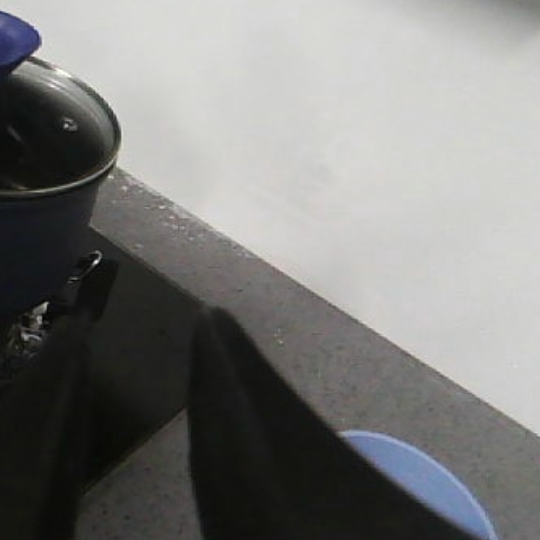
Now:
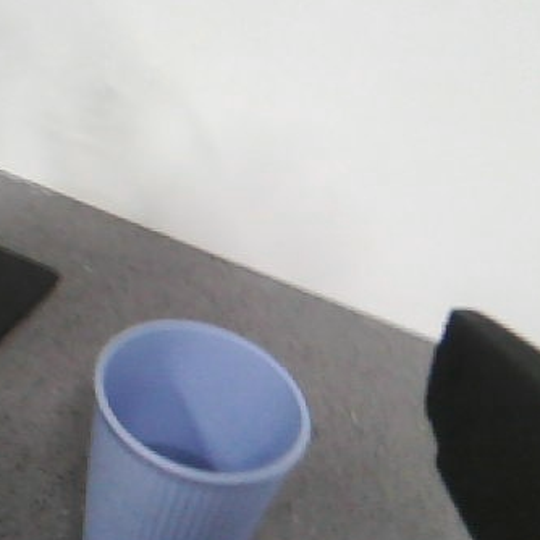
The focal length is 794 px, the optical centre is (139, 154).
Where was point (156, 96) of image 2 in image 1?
[374, 188]
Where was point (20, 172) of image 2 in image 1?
[225, 231]
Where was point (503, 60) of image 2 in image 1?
out of view
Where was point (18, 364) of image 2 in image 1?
hidden
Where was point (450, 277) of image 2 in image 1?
out of view
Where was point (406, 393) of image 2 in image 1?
out of view
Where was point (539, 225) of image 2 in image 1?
out of view
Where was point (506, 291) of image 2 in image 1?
out of view
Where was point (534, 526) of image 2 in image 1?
on the gripper
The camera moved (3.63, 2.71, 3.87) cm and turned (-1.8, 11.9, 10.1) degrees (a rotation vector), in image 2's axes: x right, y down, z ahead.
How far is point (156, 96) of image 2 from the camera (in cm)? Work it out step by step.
In image 1: (374, 188)
Lens distortion: small
With the camera's turn undone = (374, 188) rotated by (1.8, -11.9, -10.1) degrees = (204, 136)
Shift in x = 204 - 156 = 48 px
Pixels from centre = 204 - 139 = 65 px
Depth = (focal length · move right - pixels from centre · move ahead) / shift = (794 · 3.63 - 65 · 3.87) / 48 = (2882.22 - 251.55) / 48 = 2630.67 / 48 = 54.8 cm
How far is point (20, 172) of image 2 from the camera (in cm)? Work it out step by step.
In image 1: (225, 231)
Lens distortion: small
With the camera's turn undone = (225, 231) rotated by (1.8, -11.9, -10.1) degrees = (70, 204)
Shift in x = 70 - 20 = 50 px
Pixels from centre = 70 - 139 = -69 px
Depth = (focal length · move right - pixels from centre · move ahead) / shift = (794 · 3.63 - (-69) · 3.87) / 50 = (2882.22 - (-267.03)) / 50 = 3149.25 / 50 = 63.0 cm
